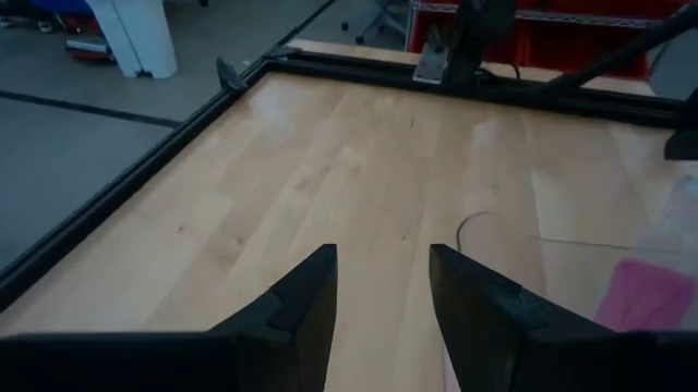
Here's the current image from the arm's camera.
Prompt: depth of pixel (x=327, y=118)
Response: approx. 56.4 cm

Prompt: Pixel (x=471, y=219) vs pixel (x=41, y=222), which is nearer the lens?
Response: pixel (x=471, y=219)

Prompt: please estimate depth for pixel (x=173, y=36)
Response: approx. 296.1 cm

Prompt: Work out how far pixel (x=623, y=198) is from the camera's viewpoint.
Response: approx. 44.0 cm

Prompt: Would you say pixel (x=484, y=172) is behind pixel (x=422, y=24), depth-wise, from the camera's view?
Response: no

